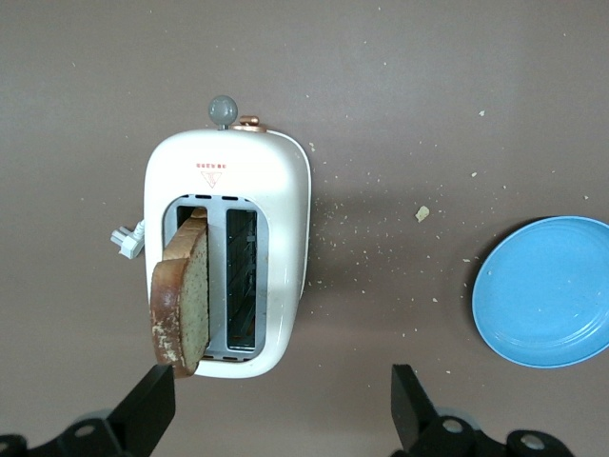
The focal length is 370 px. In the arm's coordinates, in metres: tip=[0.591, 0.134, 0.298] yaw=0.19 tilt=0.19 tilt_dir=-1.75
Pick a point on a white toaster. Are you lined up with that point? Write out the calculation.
White toaster: pixel (281, 190)
Going straight down, the gripper lands at: (316, 217)
Offset right in the picture ≈ -0.019 m
Offset up in the picture ≈ 0.058 m
Picture right, in the arm's axes = (cos(yaw), sin(yaw)) = (cos(0.19), sin(0.19)) = (0.982, 0.189)
Picture up, in the arm's axes = (-sin(yaw), cos(yaw)) = (-0.189, 0.982)
Move = offset right × picture right + offset up × picture up = -0.019 × (0.982, 0.189) + 0.058 × (-0.189, 0.982) = (-0.030, 0.053) m
Target = tip + move = (0.591, 0.134) + (-0.030, 0.053) = (0.561, 0.187) m
Length of the move = √((-0.030)² + 0.053²) = 0.061 m
Lined up (within 0.02 m)? 0.061 ≥ 0.02, so no
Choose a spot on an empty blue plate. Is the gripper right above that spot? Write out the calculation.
Empty blue plate: pixel (547, 305)
Going straight down, the gripper lands at: (316, 217)
Offset right in the picture ≈ 0.294 m
Offset up in the picture ≈ -0.115 m
Picture right, in the arm's axes = (cos(yaw), sin(yaw)) = (cos(0.19), sin(0.19)) = (0.982, 0.189)
Picture up, in the arm's axes = (-sin(yaw), cos(yaw)) = (-0.189, 0.982)
Move = offset right × picture right + offset up × picture up = 0.294 × (0.982, 0.189) + (-0.115) × (-0.189, 0.982) = (0.310, -0.057) m
Target = tip + move = (0.591, 0.134) + (0.310, -0.057) = (0.901, 0.077) m
Length of the move = √(0.310² + (-0.057)²) = 0.315 m
Lined up (within 0.02 m)? 0.315 ≥ 0.02, so no
